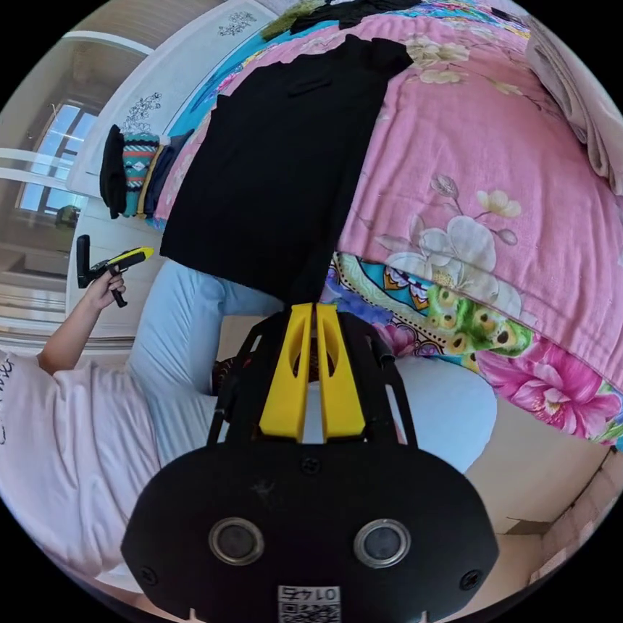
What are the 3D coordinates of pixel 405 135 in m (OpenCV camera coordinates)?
(0.122, -0.225, 0.188)

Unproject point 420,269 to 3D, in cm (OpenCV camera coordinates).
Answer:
(11.6, -4.4, 19.9)

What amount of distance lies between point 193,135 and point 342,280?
0.902m

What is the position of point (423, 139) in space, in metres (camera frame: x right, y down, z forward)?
(0.140, -0.211, 0.177)

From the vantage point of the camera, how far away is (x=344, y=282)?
25.7 centimetres

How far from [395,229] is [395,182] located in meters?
0.058

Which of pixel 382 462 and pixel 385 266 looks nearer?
pixel 382 462

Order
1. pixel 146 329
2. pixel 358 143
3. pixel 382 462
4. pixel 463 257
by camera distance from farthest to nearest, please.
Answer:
pixel 146 329
pixel 358 143
pixel 463 257
pixel 382 462

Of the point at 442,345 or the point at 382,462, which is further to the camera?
the point at 442,345

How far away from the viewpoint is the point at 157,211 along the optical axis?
674 mm

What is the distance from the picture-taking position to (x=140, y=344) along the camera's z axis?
0.388m

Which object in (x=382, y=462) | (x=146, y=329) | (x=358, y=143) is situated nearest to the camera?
(x=382, y=462)

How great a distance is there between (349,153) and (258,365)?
0.282 m

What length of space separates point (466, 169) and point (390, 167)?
0.090 metres

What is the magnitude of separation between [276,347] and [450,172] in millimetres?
249

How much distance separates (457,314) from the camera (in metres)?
0.191

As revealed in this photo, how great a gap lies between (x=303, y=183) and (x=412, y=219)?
6.24 inches

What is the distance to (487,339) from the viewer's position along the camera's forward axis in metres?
0.172

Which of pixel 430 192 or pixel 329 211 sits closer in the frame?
pixel 430 192

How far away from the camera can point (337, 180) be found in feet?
0.767

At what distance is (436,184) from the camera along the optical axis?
172mm

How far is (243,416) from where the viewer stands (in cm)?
6.1

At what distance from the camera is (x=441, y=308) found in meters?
0.200
